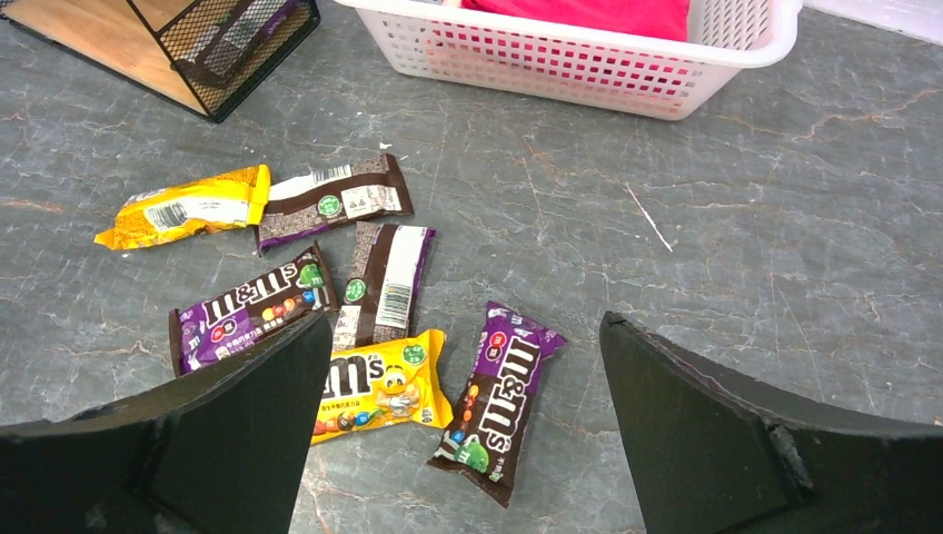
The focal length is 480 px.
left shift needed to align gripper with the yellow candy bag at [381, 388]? yes
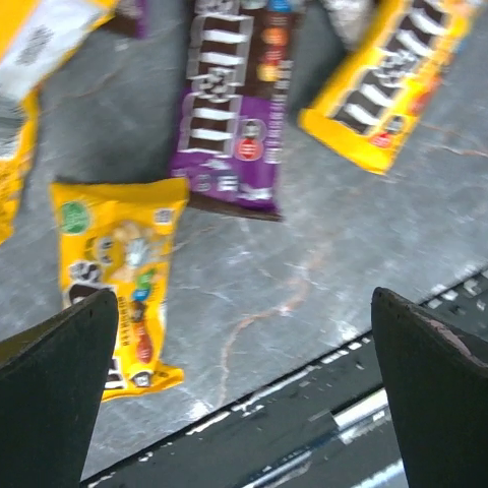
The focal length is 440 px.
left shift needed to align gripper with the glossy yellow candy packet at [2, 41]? yes
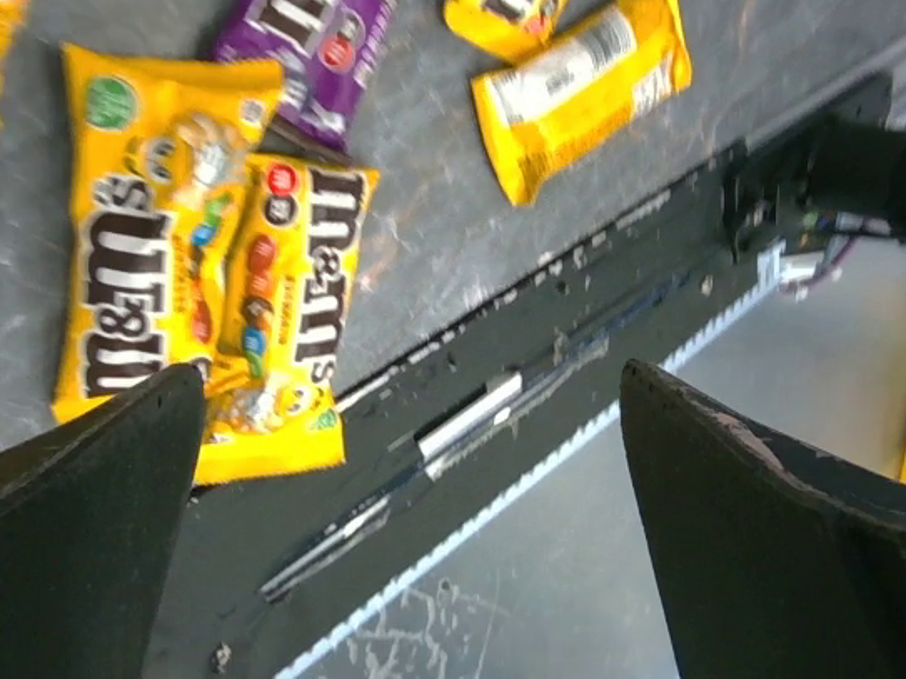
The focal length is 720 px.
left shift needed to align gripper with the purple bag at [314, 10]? yes
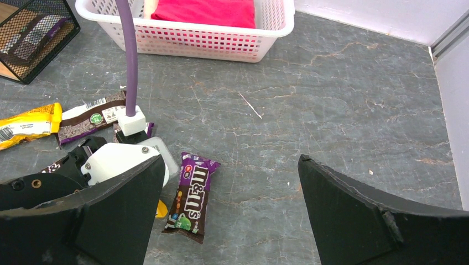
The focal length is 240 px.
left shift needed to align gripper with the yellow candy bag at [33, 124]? yes
